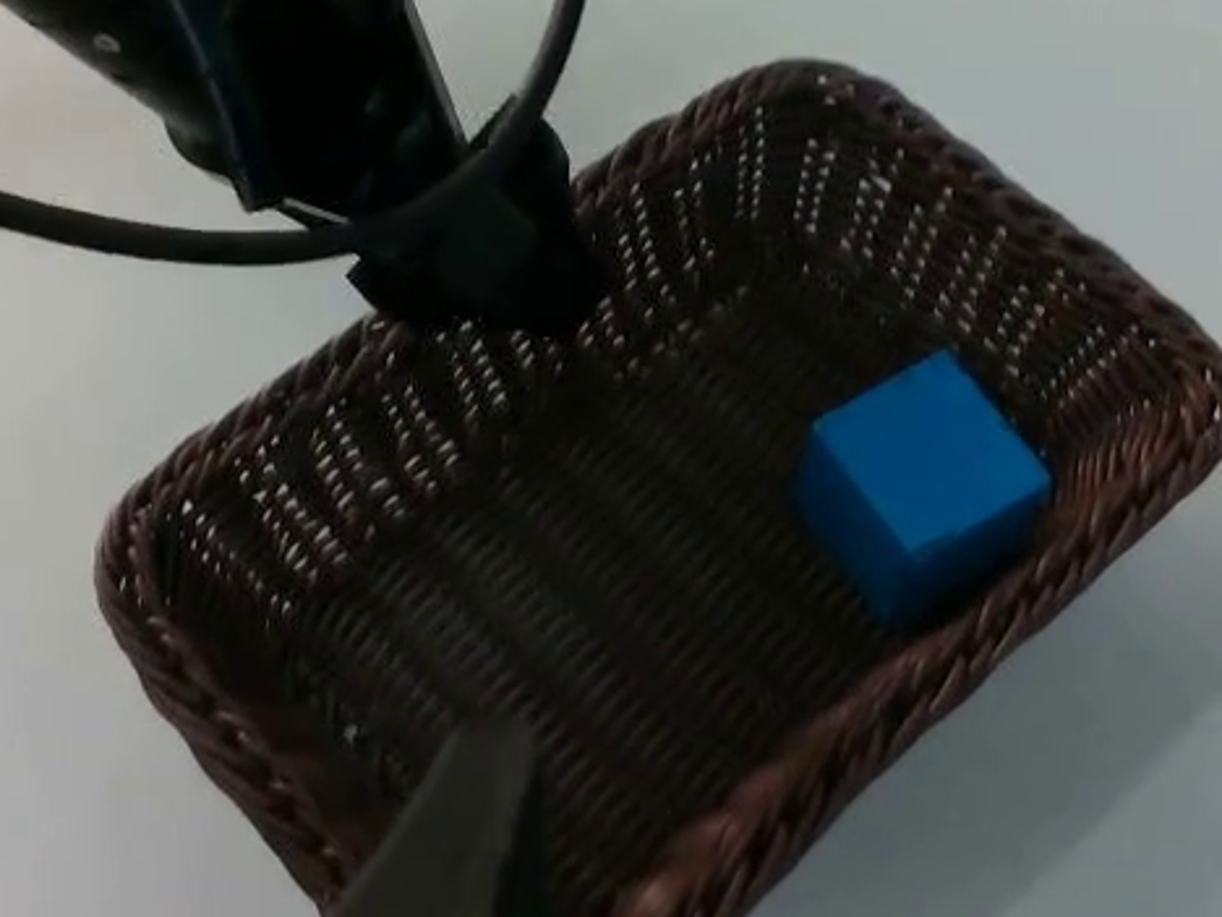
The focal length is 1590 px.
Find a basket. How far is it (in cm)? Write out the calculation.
Location: (447, 529)
Edge pixels: (281, 854), (997, 170)
Apparent size = √((997 - 281)² + (854 - 170)²) = 990 px
Physical size ≈ 29.4 cm
Depth = focal length × physical size / apparent size = 1590 × 29.4 / 990 = 47.2 cm
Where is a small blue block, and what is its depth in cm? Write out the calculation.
Location: (917, 489)
Edge pixels: (829, 556), (1004, 420)
Apparent size = √((1004 - 829)² + (556 - 420)²) = 222 px
Physical size ≈ 6.8 cm
Depth = focal length × physical size / apparent size = 1590 × 6.8 / 222 = 48.7 cm
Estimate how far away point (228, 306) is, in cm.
54.9
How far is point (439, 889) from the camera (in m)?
0.091
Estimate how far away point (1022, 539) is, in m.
0.464
